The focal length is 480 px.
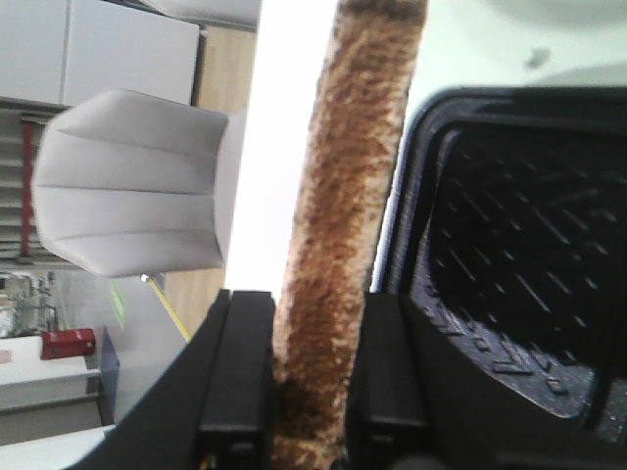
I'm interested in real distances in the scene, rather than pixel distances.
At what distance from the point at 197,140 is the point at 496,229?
1233 mm

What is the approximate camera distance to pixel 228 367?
0.086 m

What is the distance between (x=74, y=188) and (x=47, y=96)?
5.213ft

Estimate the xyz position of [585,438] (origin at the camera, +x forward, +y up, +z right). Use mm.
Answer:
(67, -31, 38)

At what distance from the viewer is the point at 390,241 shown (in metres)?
0.247

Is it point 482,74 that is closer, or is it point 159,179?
point 482,74

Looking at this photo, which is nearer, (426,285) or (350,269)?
(350,269)

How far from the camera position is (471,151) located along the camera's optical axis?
8.27 inches

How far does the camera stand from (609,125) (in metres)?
0.158

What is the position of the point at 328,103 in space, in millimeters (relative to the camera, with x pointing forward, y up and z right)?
(84, 19, 2)

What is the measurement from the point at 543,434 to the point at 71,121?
54.09 inches

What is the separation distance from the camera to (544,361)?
0.178 m

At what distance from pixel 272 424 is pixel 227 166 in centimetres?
131.2

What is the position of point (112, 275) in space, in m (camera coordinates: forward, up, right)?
(1.204, -0.155, -0.504)

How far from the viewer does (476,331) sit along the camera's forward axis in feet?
0.671

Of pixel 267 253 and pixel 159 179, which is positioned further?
pixel 159 179

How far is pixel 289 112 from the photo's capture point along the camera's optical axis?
0.450 m

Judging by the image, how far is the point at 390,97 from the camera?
0.273 ft

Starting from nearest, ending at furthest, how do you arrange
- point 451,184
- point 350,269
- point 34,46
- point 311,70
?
point 350,269 → point 451,184 → point 311,70 → point 34,46

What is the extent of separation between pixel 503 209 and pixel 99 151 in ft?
4.160

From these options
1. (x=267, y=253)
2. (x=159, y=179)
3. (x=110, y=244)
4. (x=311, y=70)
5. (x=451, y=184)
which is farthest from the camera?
(x=159, y=179)

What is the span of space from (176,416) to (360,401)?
1.18 inches

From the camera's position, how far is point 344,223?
0.280 feet
